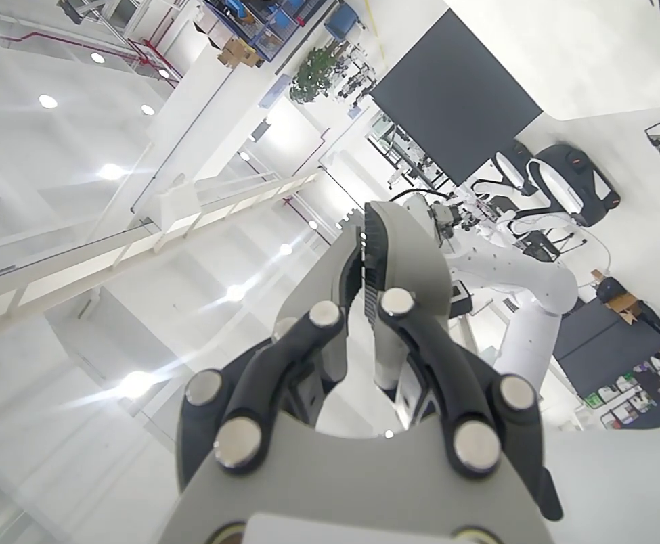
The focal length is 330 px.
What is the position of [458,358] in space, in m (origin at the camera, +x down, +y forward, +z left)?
(0.020, 0.075, -0.031)

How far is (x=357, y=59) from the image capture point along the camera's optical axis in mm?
5325

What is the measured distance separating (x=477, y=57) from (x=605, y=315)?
13.712 ft

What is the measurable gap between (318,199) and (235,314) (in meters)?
3.364

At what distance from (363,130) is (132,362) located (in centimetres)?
536.2

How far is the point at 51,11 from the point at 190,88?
2786mm

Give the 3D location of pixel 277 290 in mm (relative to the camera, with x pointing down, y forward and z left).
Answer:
(330, 5756, 793)

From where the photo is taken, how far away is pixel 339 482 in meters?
0.061

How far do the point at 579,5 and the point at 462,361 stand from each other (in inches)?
19.41

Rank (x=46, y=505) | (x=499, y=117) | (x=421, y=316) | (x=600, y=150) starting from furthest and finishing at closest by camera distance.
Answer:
1. (x=46, y=505)
2. (x=600, y=150)
3. (x=499, y=117)
4. (x=421, y=316)

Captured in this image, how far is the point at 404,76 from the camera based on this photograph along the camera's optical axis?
5.356 feet

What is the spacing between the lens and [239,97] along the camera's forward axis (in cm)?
463.5

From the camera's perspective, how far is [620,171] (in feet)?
6.606

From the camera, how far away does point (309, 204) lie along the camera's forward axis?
24.039 feet

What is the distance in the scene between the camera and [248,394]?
74 mm

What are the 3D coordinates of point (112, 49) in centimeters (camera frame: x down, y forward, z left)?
(-408.6, 558.0, 404.9)

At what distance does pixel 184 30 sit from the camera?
554.5cm

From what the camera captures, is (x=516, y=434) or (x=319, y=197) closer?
(x=516, y=434)

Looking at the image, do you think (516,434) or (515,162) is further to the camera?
(515,162)

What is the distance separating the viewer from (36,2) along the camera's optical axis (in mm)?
4386

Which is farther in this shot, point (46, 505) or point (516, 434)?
point (46, 505)

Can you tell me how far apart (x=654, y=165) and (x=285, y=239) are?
563.9 centimetres

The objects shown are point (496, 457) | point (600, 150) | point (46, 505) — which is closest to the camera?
point (496, 457)
